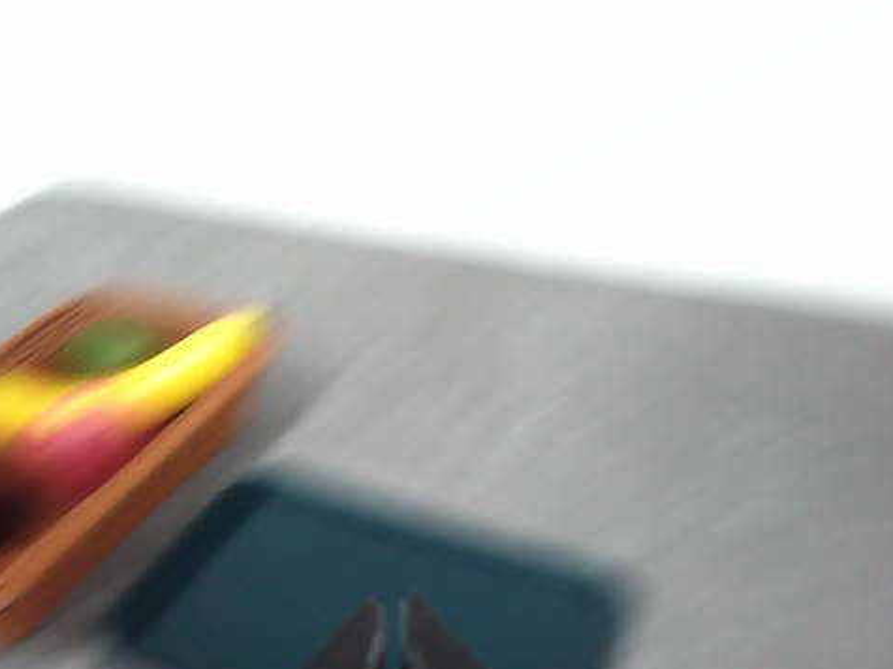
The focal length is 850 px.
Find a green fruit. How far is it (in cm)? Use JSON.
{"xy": [111, 346], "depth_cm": 60.7}
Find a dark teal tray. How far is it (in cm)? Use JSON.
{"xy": [245, 596], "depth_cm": 48.9}
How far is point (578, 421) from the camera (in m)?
0.600
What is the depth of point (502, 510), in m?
0.534
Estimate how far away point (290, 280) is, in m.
0.790
